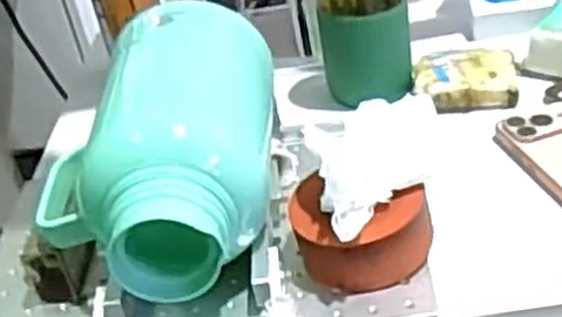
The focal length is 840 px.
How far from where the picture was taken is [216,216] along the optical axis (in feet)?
1.766

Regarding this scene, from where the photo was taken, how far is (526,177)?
65.4 cm

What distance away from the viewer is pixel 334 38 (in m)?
0.780

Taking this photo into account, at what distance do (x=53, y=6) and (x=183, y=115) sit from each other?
0.872 m

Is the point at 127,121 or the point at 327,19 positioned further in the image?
the point at 327,19

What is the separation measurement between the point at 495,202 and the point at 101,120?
296mm

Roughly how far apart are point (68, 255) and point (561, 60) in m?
0.458

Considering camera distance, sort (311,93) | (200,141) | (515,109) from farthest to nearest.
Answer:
(311,93) → (515,109) → (200,141)

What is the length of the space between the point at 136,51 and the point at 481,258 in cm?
29.7

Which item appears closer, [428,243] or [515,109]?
[428,243]

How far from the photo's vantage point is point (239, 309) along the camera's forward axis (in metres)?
0.585

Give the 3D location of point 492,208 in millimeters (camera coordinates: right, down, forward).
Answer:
(162, 38, 633)

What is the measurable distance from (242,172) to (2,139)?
1007 mm

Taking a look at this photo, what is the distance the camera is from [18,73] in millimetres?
1455

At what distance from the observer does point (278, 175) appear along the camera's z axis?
0.689 metres

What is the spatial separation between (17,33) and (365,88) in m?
0.790

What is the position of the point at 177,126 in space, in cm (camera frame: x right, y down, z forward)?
(-6.9, -2.1, 58.2)

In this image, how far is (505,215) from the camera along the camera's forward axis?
625 mm

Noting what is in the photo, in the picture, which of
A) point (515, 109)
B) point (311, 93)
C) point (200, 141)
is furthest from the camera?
point (311, 93)

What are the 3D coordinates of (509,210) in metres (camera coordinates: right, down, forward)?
(0.174, 0.040, 0.628)

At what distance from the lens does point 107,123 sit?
0.594 m

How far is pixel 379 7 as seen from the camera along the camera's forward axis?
0.755 meters
